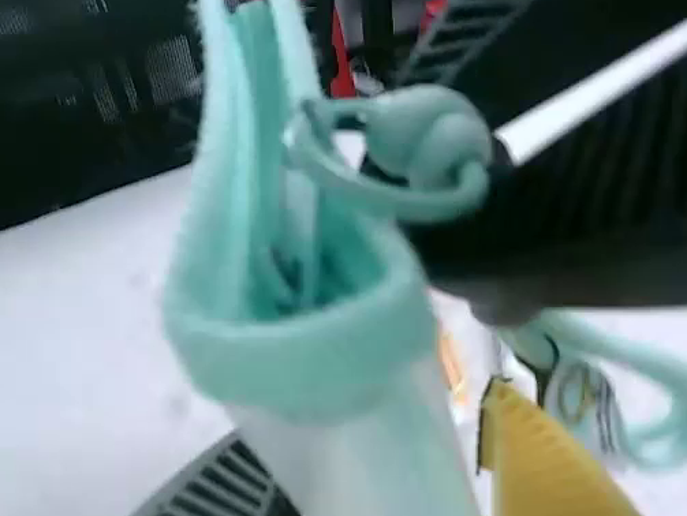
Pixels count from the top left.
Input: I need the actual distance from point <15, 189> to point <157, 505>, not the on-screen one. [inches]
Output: 24.7
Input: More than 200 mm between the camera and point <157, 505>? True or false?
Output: false
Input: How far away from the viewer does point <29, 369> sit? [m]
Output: 0.352
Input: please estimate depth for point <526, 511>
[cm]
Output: 8.8
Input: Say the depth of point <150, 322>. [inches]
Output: 14.5
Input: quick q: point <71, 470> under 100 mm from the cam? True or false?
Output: false
